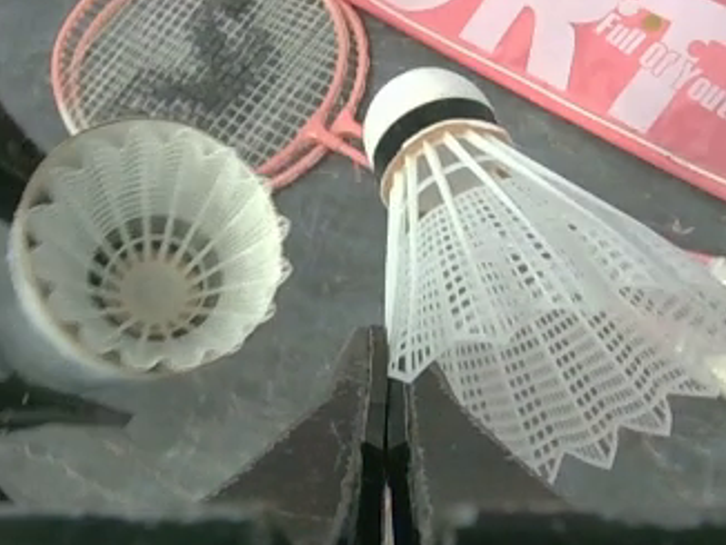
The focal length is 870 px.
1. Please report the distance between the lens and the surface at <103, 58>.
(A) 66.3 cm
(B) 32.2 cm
A
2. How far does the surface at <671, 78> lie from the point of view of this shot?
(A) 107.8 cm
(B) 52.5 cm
B
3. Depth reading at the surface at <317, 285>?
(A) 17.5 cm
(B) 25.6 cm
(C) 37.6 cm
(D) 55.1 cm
D
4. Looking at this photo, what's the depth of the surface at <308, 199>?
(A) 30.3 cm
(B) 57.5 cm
B
